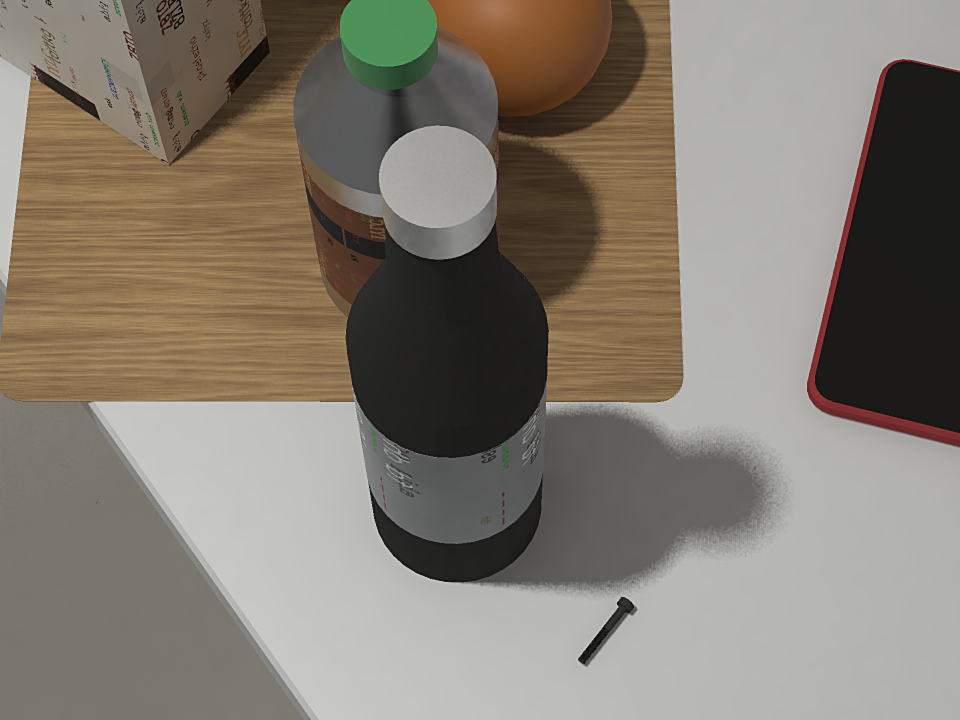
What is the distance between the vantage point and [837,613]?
722 millimetres

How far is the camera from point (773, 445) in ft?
2.46

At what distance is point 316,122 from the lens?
673mm

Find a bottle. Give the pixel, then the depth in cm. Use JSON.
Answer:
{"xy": [449, 367], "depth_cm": 58.6}

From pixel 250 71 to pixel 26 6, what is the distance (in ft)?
0.31

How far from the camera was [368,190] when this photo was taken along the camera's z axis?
2.203 ft

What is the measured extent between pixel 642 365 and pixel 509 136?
0.11 meters

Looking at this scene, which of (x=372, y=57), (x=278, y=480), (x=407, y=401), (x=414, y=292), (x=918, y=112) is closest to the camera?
(x=414, y=292)

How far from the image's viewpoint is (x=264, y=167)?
799 millimetres

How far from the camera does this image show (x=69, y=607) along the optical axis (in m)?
1.41

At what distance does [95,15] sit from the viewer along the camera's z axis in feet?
2.38

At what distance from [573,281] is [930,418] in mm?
139

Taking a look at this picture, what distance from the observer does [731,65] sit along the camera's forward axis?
0.82 metres

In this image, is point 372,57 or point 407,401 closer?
point 407,401

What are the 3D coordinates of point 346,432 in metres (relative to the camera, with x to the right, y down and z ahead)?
(-0.048, 0.026, 0.753)

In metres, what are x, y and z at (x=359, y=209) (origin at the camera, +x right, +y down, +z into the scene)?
(-0.039, -0.049, 0.684)

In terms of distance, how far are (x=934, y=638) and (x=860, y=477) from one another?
2.48 inches

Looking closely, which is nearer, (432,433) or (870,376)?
(432,433)
